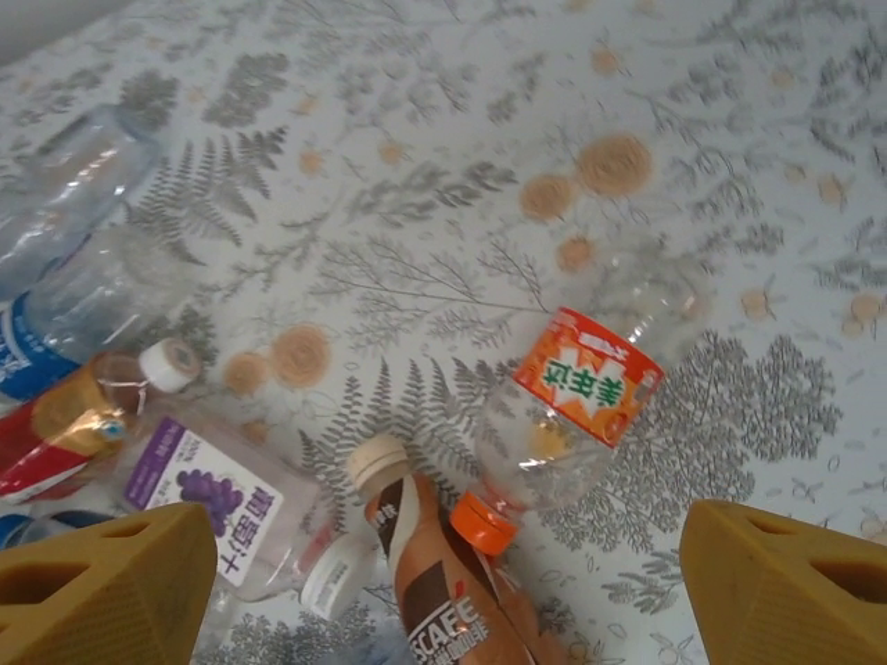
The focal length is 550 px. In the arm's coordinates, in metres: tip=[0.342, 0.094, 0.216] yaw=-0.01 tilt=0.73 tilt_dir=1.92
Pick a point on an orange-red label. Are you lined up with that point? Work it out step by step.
Orange-red label: at (584, 370)
Where the gripper would land if lowered vertically: (557, 481)
Gap right in the image ≈ 0.016 m
Gap up in the image ≈ 0.046 m
Image right, in the arm's axes = (cos(yaw), sin(yaw)) = (cos(-0.01), sin(-0.01)) = (1.000, -0.010)
Image up, in the arm's axes = (-sin(yaw), cos(yaw)) = (0.010, 1.000)
Move = gap right * image right + gap up * image up = 0.016 * (1.000, -0.010) + 0.046 * (0.010, 1.000) = (0.016, 0.046) m
Goal = tip + move = (0.342, 0.094) + (0.016, 0.046) = (0.358, 0.140) m
Length of the move = sqrt(0.016^2 + 0.046^2) = 0.049 m
Lined up (within 0.02 m)? 0.049 >= 0.02, so no
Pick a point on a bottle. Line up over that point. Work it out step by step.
Bottle: at (556, 421)
Where the gripper would land if lowered vertically: (557, 481)
Gap right in the image ≈ 0.003 m
Gap up in the image ≈ 0.026 m
Image right, in the arm's axes = (cos(yaw), sin(yaw)) = (cos(-0.01), sin(-0.01)) = (1.000, -0.010)
Image up, in the arm's axes = (-sin(yaw), cos(yaw)) = (0.010, 1.000)
Move = gap right * image right + gap up * image up = 0.003 * (1.000, -0.010) + 0.026 * (0.010, 1.000) = (0.003, 0.026) m
Goal = tip + move = (0.342, 0.094) + (0.003, 0.026) = (0.345, 0.120) m
Length of the move = sqrt(0.003^2 + 0.026^2) = 0.026 m
Lined up to begin with (within 0.02 m)? 0.026 >= 0.02, so no
